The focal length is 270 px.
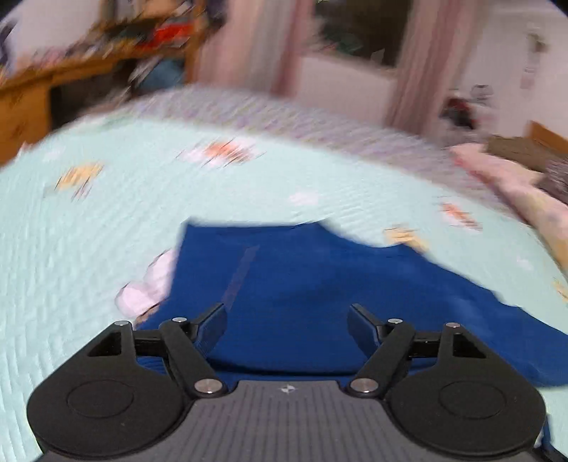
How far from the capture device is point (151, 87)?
5.209ft

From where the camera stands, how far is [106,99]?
4.628 ft

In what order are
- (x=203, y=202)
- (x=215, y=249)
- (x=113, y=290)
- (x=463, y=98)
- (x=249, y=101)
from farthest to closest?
(x=463, y=98) > (x=249, y=101) > (x=203, y=202) > (x=215, y=249) > (x=113, y=290)

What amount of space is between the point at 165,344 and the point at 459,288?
15.07 inches

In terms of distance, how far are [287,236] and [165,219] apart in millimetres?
164

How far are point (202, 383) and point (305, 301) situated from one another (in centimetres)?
20.5

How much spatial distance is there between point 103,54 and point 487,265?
2089 millimetres

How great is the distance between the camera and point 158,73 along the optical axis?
1540mm

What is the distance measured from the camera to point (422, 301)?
29.5 centimetres

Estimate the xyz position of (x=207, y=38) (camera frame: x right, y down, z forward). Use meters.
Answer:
(-0.642, -1.647, 1.566)

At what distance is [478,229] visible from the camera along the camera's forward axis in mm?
536

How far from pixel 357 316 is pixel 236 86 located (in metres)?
2.19

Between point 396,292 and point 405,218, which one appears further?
point 405,218

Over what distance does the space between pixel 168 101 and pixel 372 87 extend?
5.767ft

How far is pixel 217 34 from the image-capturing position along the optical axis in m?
1.56

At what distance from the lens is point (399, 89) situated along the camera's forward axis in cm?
180.8

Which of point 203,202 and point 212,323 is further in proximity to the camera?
point 203,202

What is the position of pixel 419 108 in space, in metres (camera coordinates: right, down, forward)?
(1.125, -1.160, 1.841)

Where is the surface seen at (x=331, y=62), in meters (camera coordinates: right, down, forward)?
(0.361, -1.526, 1.814)

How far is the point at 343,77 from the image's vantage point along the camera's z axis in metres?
1.88

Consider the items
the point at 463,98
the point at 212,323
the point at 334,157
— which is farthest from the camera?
the point at 463,98

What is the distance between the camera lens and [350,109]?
79.80 inches

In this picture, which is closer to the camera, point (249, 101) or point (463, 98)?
point (249, 101)
